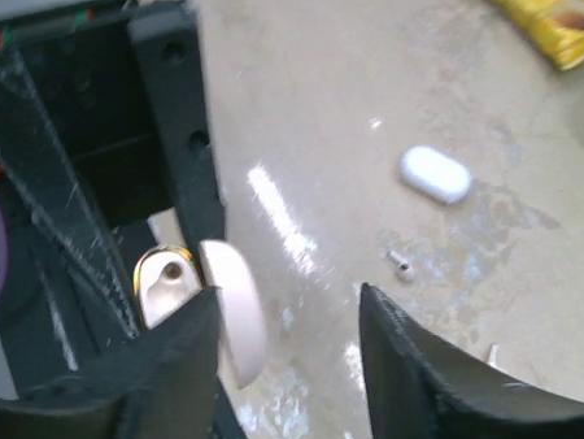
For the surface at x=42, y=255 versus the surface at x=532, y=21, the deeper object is the surface at x=532, y=21.
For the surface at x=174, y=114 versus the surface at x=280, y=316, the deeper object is the surface at x=280, y=316.
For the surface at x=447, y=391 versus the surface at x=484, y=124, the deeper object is the surface at x=484, y=124.
